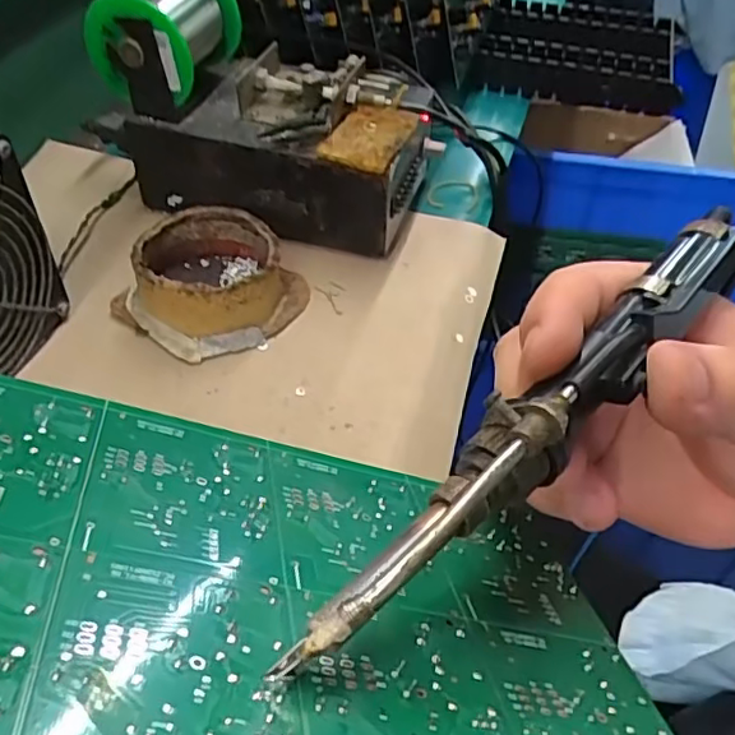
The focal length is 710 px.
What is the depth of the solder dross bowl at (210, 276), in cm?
42.5
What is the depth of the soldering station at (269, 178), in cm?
49.5
